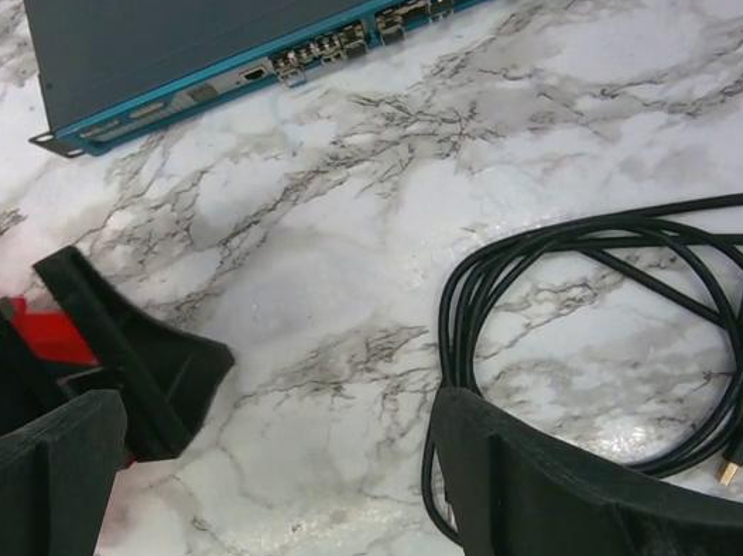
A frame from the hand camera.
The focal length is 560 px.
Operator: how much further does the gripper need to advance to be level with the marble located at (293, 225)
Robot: 205 millimeters from the fingertips.
